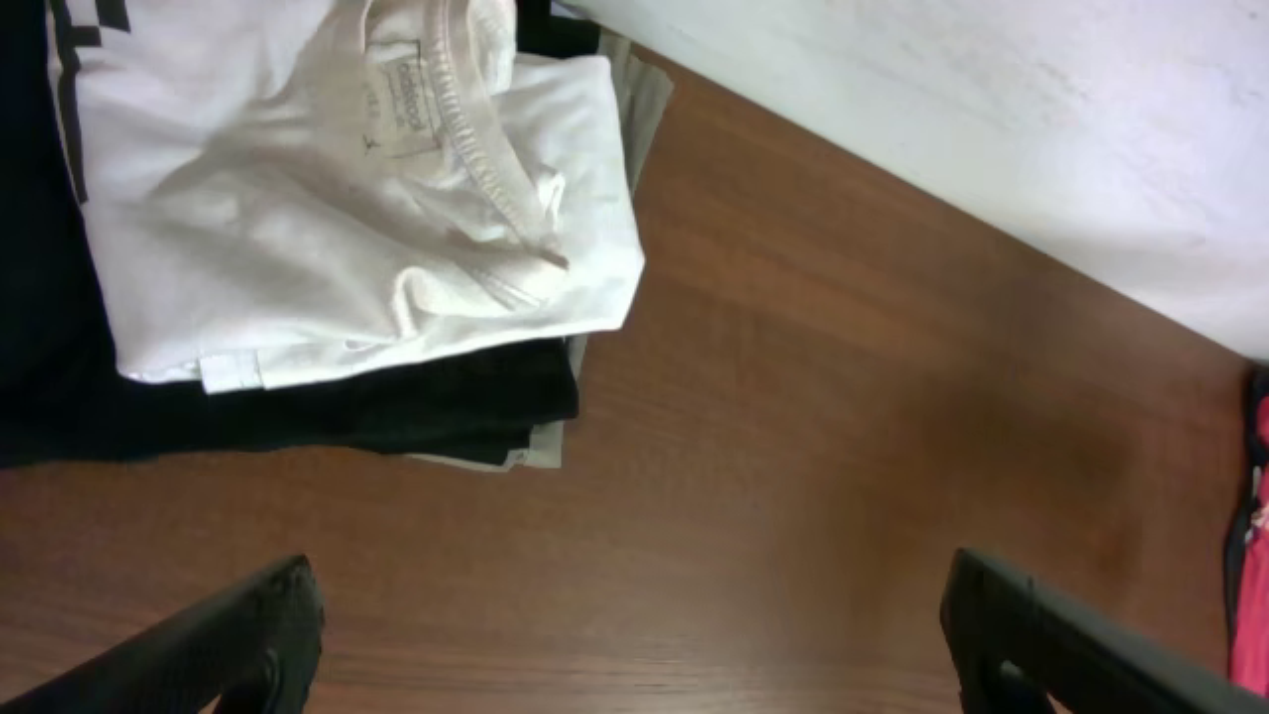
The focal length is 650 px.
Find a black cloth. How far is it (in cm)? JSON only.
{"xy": [461, 405], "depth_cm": 31.6}
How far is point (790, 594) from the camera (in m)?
0.448
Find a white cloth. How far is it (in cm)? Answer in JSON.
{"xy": [359, 217], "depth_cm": 25.6}
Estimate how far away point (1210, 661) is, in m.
0.650
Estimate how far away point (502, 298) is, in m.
0.282
